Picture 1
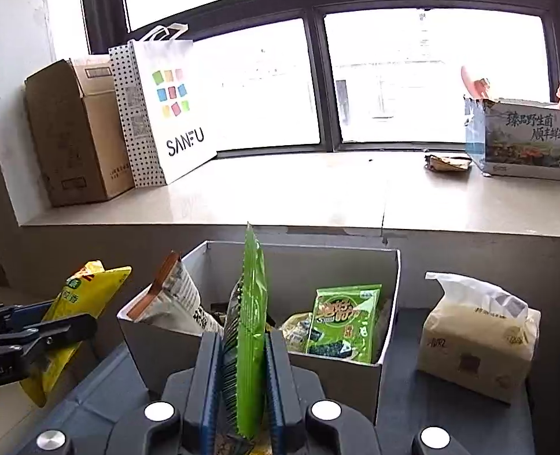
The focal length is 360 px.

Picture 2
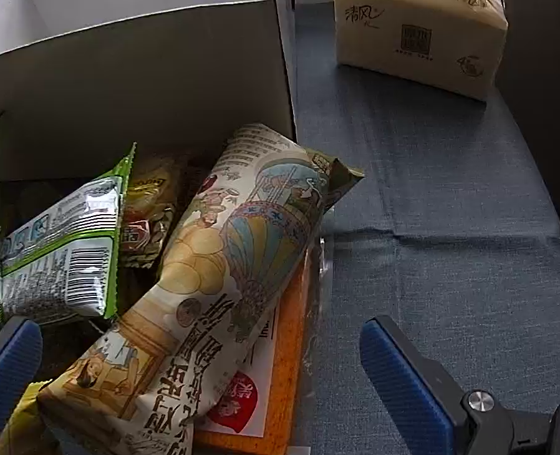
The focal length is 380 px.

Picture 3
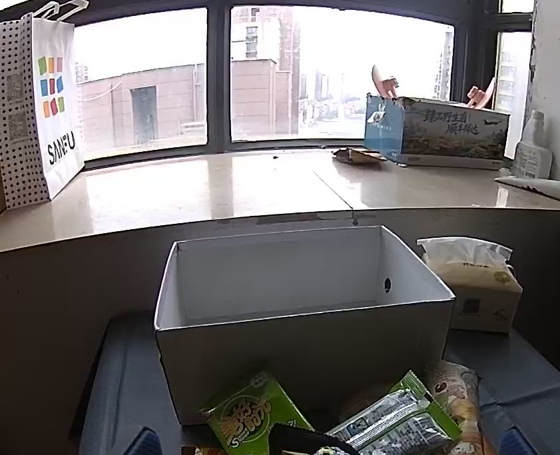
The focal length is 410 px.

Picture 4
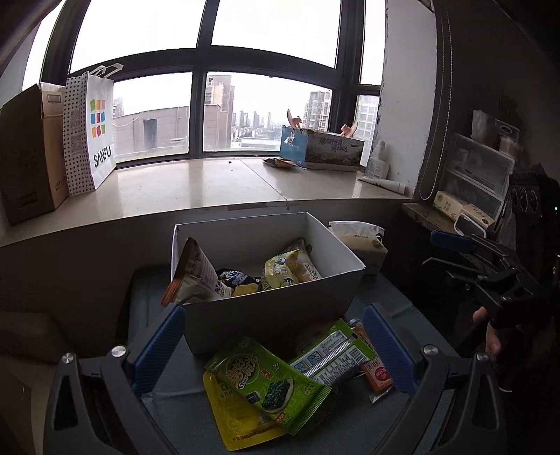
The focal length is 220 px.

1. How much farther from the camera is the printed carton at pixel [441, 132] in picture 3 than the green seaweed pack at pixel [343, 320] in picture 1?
52.7 centimetres
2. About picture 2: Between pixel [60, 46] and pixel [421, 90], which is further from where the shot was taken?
Pixel [421, 90]
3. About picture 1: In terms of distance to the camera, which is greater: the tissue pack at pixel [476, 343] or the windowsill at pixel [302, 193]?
The windowsill
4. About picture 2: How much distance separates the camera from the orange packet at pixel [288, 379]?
~16.7 centimetres
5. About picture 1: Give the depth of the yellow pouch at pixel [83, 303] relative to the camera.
~21.8 centimetres
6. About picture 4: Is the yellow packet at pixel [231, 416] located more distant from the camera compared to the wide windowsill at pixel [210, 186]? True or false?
False
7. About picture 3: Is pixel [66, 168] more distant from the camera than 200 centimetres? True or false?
False
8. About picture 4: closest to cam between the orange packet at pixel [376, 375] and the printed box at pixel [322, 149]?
The orange packet
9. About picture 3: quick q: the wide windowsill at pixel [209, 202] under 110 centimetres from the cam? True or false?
True
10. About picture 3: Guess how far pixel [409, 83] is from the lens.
~113.6 centimetres
